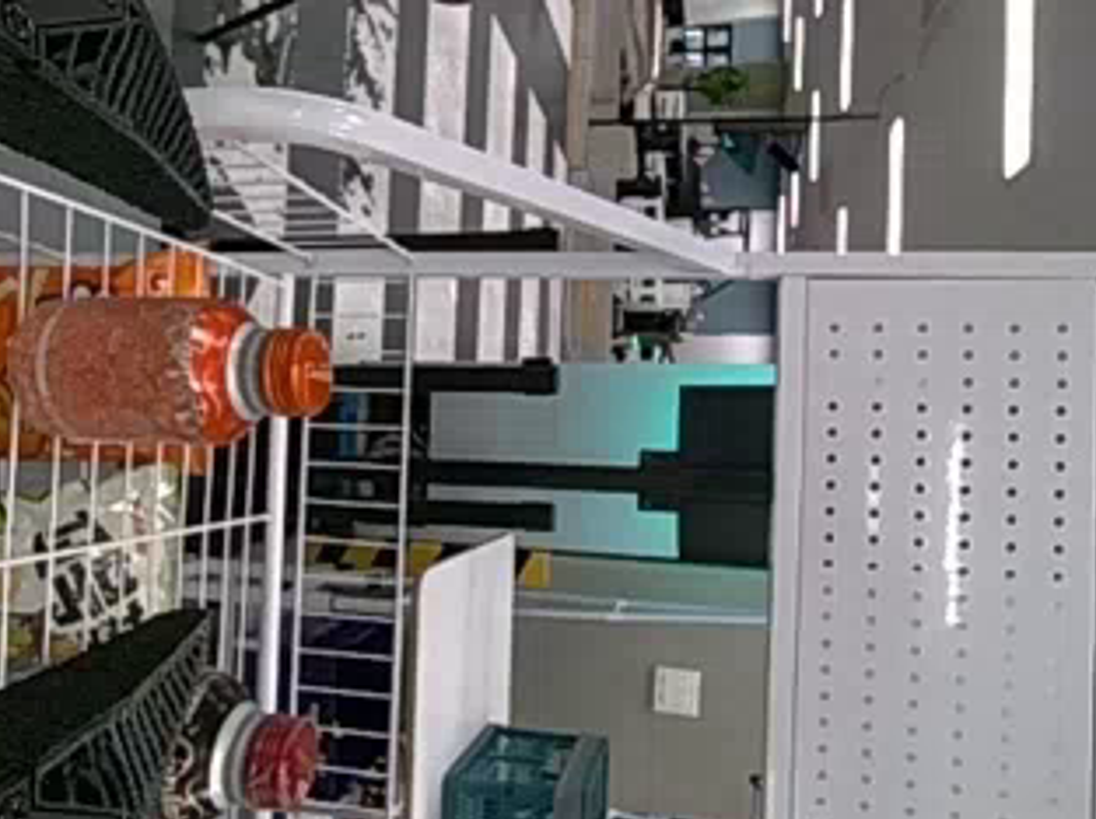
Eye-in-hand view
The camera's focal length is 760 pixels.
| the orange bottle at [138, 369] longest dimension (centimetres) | 13.4 |
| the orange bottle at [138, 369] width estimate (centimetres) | 6.1 |
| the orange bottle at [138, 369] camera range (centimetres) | 31.1 |
